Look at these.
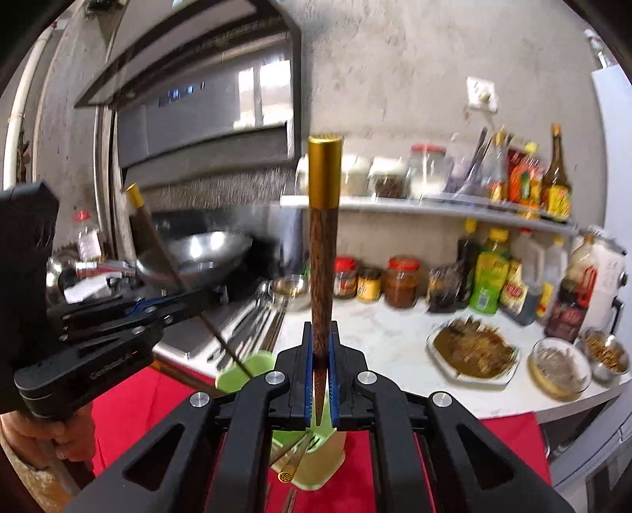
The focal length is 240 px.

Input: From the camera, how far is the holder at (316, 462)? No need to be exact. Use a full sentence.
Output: The holder at (316, 462) is at a depth of 195 millimeters.
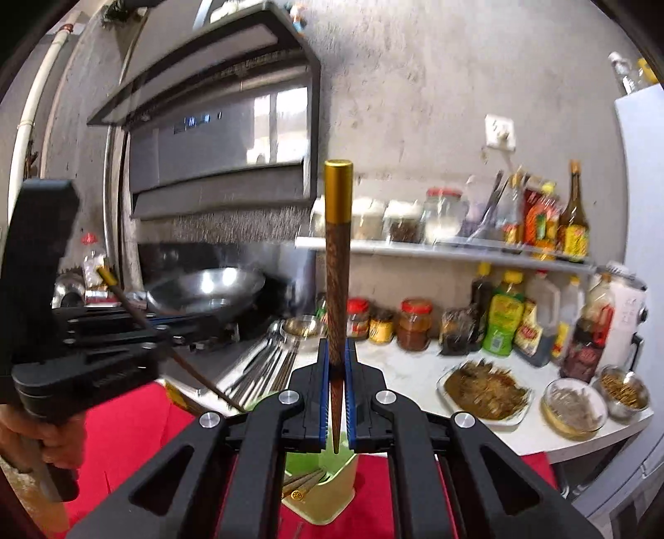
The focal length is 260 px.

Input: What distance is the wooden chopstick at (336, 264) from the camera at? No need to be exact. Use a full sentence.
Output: From the viewpoint of this photo, the wooden chopstick at (336, 264) is 73 millimeters away.
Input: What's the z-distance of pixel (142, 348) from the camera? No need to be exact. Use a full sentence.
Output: Looking through the camera, pixel (142, 348) is about 99 millimeters away.
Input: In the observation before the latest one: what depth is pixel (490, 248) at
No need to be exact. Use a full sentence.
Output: Pixel (490, 248) sits 531 millimeters from the camera.
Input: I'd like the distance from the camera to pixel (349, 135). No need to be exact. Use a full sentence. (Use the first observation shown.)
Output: As far as I can tell, pixel (349, 135) is 582 millimeters from the camera.
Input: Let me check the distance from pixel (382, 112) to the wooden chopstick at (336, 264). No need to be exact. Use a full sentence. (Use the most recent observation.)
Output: A straight line from pixel (382, 112) to the wooden chopstick at (336, 264) would be 695 millimeters long.
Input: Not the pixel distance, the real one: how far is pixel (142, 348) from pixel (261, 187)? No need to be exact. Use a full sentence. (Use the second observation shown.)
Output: Between pixel (142, 348) and pixel (261, 187), the distance is 687 millimeters.
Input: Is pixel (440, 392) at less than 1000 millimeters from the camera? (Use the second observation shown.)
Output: Yes.
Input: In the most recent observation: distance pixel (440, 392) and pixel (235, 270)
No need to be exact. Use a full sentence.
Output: The estimated distance from pixel (235, 270) to pixel (440, 392) is 702 millimeters.
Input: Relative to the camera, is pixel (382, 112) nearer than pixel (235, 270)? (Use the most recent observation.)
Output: Yes.
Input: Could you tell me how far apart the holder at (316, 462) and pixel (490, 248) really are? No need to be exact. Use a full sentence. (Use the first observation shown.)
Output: A straight line from the holder at (316, 462) to pixel (490, 248) would be 625 millimeters long.
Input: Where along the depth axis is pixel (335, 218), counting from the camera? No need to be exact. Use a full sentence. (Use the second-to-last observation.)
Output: The picture puts pixel (335, 218) at a depth of 62 millimeters.
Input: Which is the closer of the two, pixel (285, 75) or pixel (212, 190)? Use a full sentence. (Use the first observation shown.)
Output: Comparing pixel (285, 75) with pixel (212, 190), the nearer to the camera is pixel (285, 75).
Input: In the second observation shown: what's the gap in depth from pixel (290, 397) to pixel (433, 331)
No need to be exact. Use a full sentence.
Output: The offset in depth of pixel (433, 331) relative to pixel (290, 397) is 637 millimeters.
